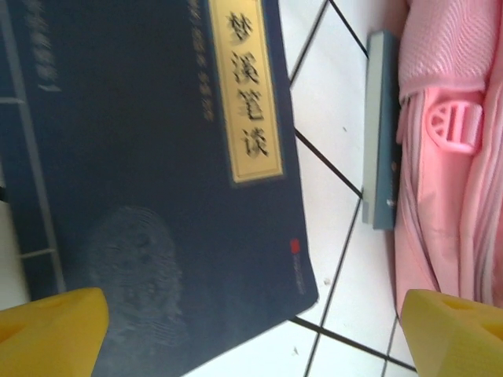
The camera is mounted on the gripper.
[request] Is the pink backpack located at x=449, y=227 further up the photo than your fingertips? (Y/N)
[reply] Y.
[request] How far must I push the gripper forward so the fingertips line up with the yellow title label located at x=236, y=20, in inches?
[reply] 3.9 inches.
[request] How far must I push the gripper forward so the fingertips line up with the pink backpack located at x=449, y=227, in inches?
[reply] 4.2 inches.
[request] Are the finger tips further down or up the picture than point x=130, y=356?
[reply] The finger tips are further up in the picture.
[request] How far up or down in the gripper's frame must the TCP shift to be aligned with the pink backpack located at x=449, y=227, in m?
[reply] The TCP, moving up or down in the gripper frame to center on the pink backpack located at x=449, y=227, needs to go 0.042 meters down.
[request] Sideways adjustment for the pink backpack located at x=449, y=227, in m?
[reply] For the pink backpack located at x=449, y=227: 0.132 meters to the right.
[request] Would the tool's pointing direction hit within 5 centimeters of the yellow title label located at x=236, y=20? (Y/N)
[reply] N.
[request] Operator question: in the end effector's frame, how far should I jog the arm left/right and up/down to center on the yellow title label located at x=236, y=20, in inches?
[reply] The sideways and vertical offset from the gripper's axis to the yellow title label located at x=236, y=20 is 0.3 inches to the left and 3.1 inches up.
